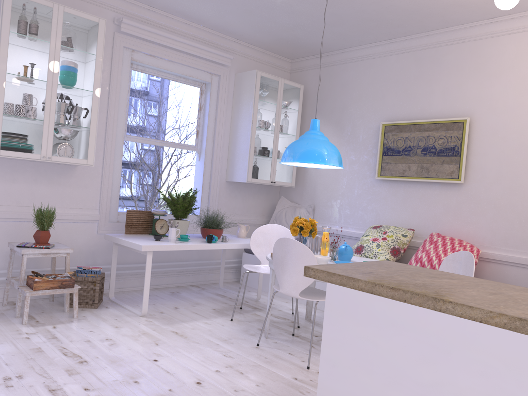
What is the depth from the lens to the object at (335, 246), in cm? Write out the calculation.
Opposite edges: (336, 229), (336, 260)
Actual span across the line of sight ≈ 25.4 cm
Apparent span = 260 − 229 = 31 px
Focal length ≈ 460 px
Distance = focal length × actual span / apparent span = 460 × 25.4 / 31 = 376.9 cm
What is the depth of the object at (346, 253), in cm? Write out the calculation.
Opposite edges: (345, 241), (345, 261)
Actual span across the line of sight ≈ 16.9 cm
Apparent span = 261 − 241 = 20 px
Distance = focal length × actual span / apparent span = 460 × 16.9 / 20 = 388.7 cm
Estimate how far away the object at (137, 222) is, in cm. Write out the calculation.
Opposite edges: (125, 221), (153, 221)
Actual span across the line of sight ≈ 27.3 cm
Apparent span = 153 − 125 = 28 px
Distance = focal length × actual span / apparent span = 460 × 27.3 / 28 = 448.5 cm
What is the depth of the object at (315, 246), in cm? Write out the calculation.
Opposite edges: (316, 235), (316, 255)
Actual span across the line of sight ≈ 17.2 cm
Apparent span = 255 − 235 = 20 px
Distance = focal length × actual span / apparent span = 460 × 17.2 / 20 = 395.6 cm
